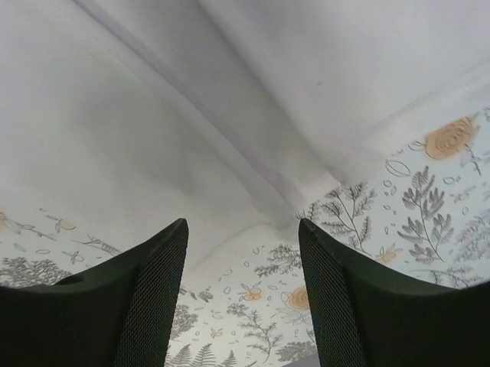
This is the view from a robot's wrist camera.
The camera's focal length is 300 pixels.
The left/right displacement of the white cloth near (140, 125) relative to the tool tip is 4.7 centimetres to the left.
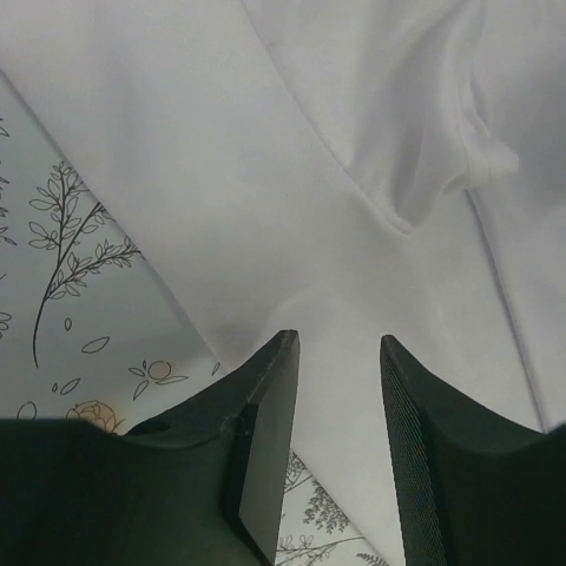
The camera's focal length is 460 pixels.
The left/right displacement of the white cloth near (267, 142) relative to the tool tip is 2.4 centimetres to the left.
